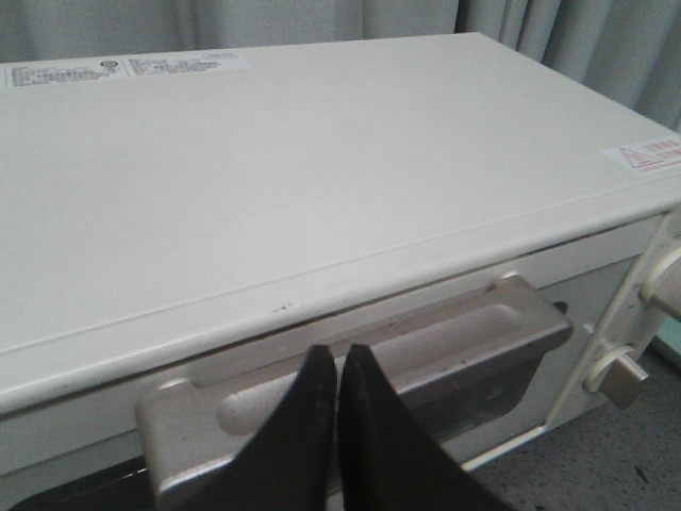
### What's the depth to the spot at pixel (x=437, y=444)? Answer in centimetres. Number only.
7.5

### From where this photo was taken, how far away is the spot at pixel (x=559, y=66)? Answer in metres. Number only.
0.561

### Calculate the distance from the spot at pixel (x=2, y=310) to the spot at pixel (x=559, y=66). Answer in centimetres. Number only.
56.8

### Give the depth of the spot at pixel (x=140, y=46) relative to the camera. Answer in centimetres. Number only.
32.8

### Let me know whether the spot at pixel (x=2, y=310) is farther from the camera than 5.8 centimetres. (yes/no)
yes

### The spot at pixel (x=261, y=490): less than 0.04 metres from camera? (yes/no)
no

